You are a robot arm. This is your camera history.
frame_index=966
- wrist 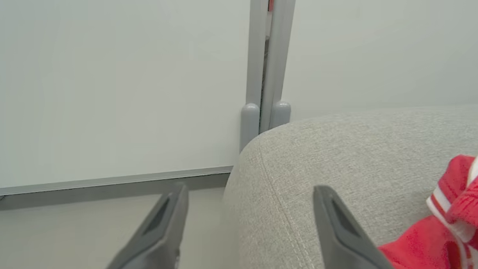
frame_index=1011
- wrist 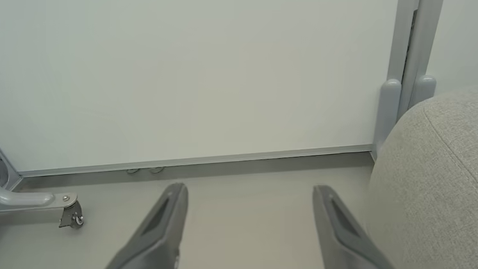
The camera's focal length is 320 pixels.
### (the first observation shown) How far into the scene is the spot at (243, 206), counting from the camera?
33.8 centimeters

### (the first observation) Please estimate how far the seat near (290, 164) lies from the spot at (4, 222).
67.0 centimeters

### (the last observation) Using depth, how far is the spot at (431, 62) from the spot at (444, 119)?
34.0 centimeters

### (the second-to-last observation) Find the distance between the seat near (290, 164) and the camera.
32.4 centimeters

